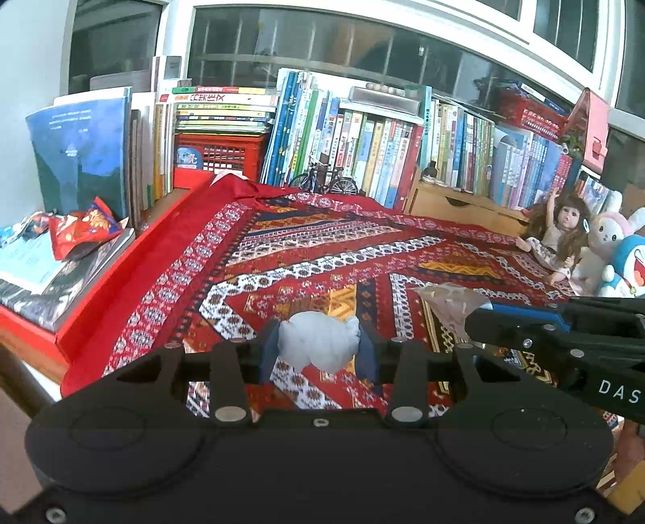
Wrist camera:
Question: So how far away from us is the doll at <558, 238> in this picture?
Options: 450 mm | 1244 mm | 631 mm | 886 mm
Answer: 631 mm

Question: Guess how far the spot at pixel <354, 122> is from the lens.
Options: 1504 mm | 664 mm | 999 mm | 2263 mm
Answer: 664 mm

Question: Find out if the wooden drawer box at <460, 208> is farther than 2000 mm from the camera
Options: Yes | No
Answer: No

Question: How far off is the small model bicycle at <325, 181> from the spot at pixel <519, 40>?
Options: 758 mm | 1580 mm
Answer: 758 mm

Question: What depth does the camera see the red snack wrapper at <83, 230> at?
Options: 1060 mm | 332 mm | 720 mm | 489 mm
Answer: 332 mm

Question: What depth does the camera see the red crate at <220, 155> at?
Options: 380 mm | 654 mm
Answer: 654 mm

Question: How far does the crumpled white paper wad at <319, 339> lie from the point of view of this shot?
Options: 229 mm | 132 mm
Answer: 132 mm

